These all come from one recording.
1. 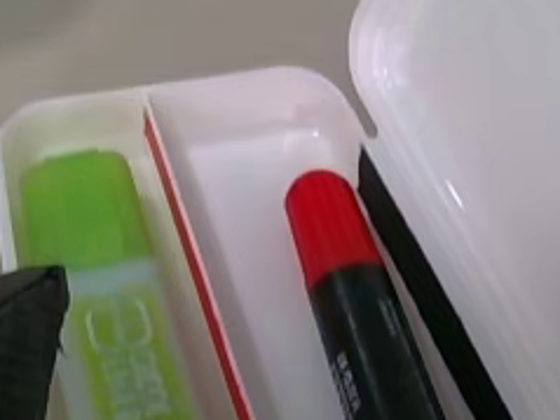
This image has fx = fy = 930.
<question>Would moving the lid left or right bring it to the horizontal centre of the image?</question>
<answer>right</answer>
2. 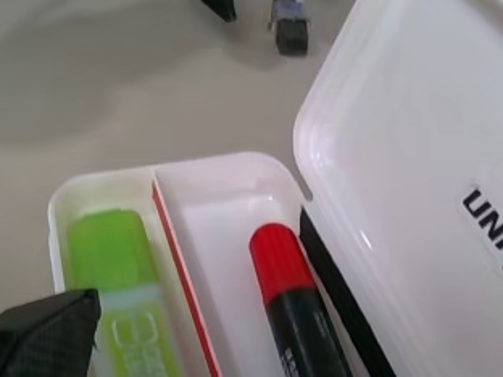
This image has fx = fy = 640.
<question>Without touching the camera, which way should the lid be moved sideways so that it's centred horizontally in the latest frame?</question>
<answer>right</answer>
